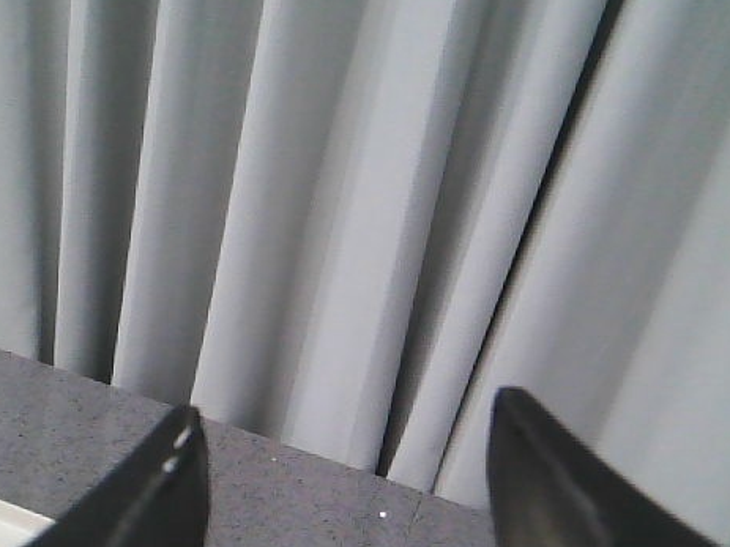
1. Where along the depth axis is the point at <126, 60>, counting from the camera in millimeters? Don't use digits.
six hundred eighty-three millimetres
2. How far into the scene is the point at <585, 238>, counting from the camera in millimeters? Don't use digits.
six hundred nine millimetres
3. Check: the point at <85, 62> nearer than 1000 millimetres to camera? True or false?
true
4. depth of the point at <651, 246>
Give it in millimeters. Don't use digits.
six hundred thirty-six millimetres
